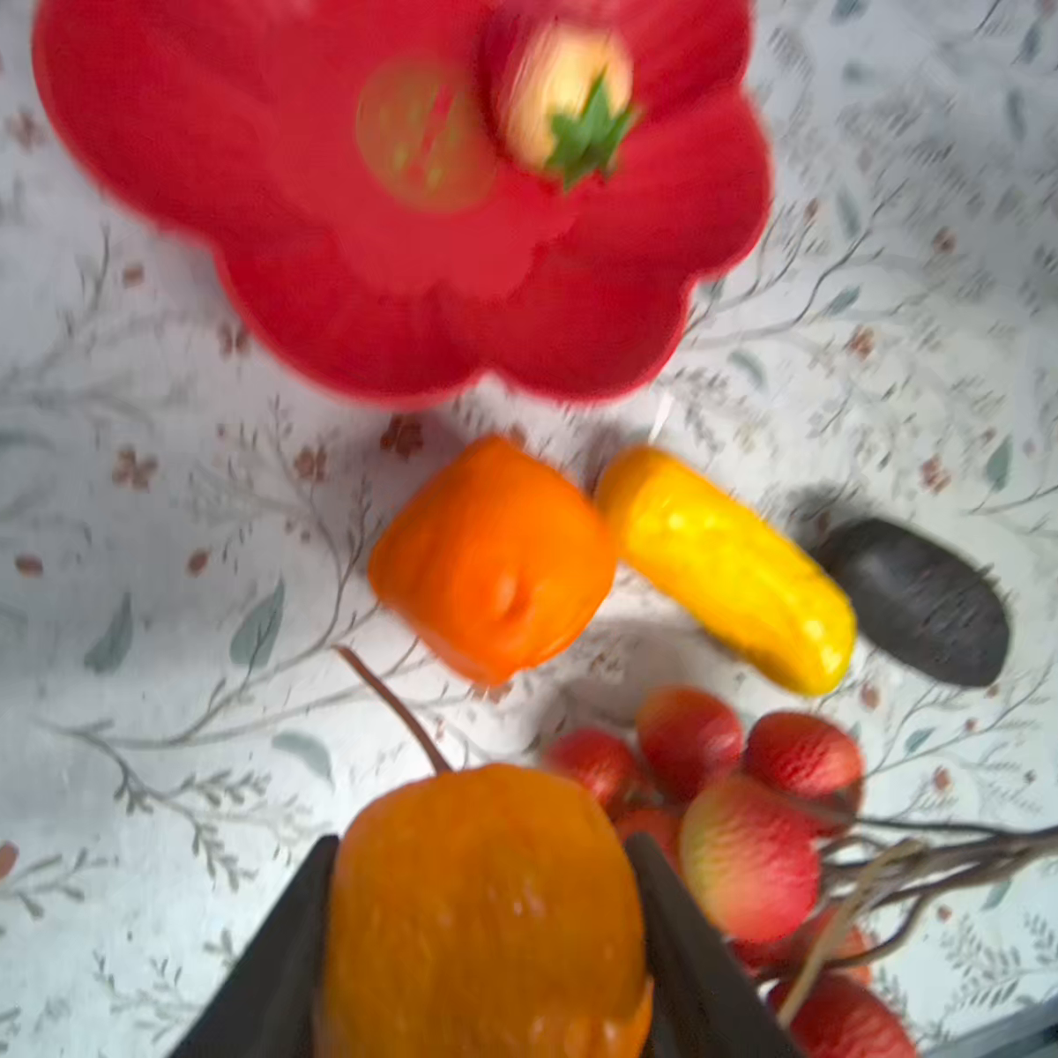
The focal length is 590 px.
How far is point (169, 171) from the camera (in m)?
0.18
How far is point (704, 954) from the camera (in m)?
0.07
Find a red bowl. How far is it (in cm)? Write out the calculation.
Position in the image: (274, 275)
Edge pixels: (121, 203), (771, 203)
Size in pixels = 771 − 121 = 650 px
True size ≈ 22.4 cm
Depth = focal length × true size / size in pixels = 590 × 22.4 / 650 = 20.3 cm
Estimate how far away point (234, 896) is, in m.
0.20
